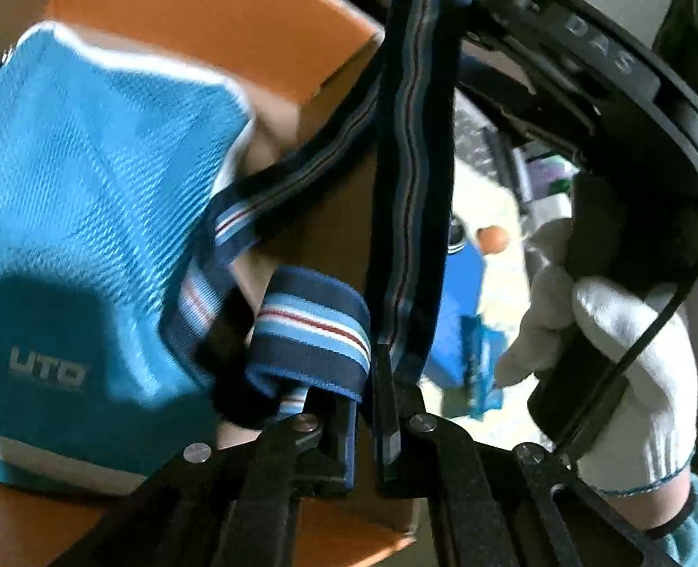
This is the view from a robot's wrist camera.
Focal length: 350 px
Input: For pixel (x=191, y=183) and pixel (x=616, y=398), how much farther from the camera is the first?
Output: 49mm
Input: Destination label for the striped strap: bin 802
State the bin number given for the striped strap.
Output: Bin 802
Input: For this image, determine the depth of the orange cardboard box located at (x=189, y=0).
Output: 141mm
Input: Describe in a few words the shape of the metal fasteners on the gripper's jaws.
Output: Small and round
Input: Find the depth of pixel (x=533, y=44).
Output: 70mm
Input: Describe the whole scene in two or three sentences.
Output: A black two-jawed gripper is at a dark blue strap with light blue, white and red stripes, above an open cardboard box. A blue mesh item with a white edge and the letters UTO lies on the left. On the right, a hand in a white glove holds a black device, with assorted items blurred in the background.
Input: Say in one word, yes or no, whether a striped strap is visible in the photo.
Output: Yes
